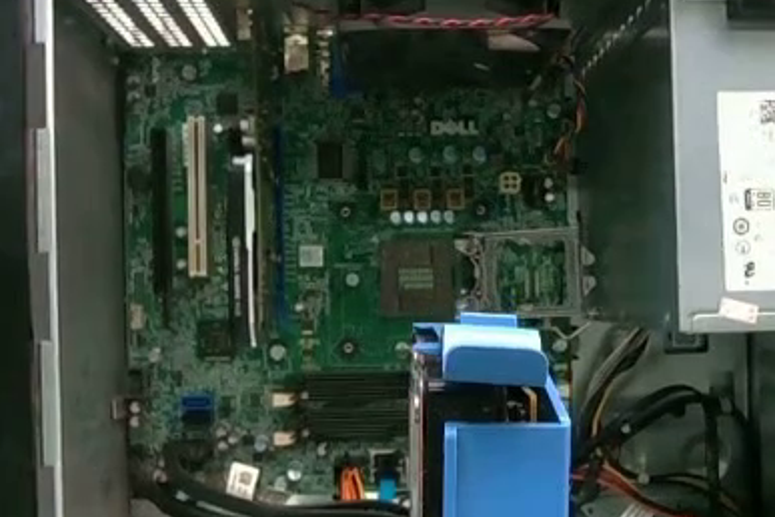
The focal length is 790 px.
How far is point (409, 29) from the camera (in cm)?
30.1
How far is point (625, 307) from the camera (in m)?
0.371
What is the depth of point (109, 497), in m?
0.404
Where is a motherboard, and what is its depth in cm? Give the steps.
Pixel: (329, 199)
Endpoints: (127, 267), (579, 261)
Size in the image = √((579 − 127)² + (267 − 261)²) = 452 px
Real size ≈ 24.5 cm
Depth = focal length × real size / size in the image = 790 × 24.5 / 452 = 42.8 cm
